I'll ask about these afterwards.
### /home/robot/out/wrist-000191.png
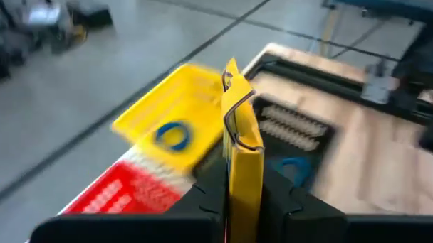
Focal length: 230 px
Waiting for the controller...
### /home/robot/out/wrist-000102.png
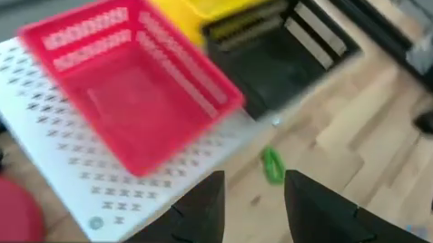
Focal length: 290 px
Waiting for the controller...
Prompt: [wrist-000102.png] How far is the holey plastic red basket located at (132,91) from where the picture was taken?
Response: 0.30 metres.

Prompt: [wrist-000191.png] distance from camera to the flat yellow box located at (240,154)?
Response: 0.07 metres.

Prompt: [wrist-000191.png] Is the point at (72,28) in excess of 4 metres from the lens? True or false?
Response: False.

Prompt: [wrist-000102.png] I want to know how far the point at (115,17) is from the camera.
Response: 0.29 metres.

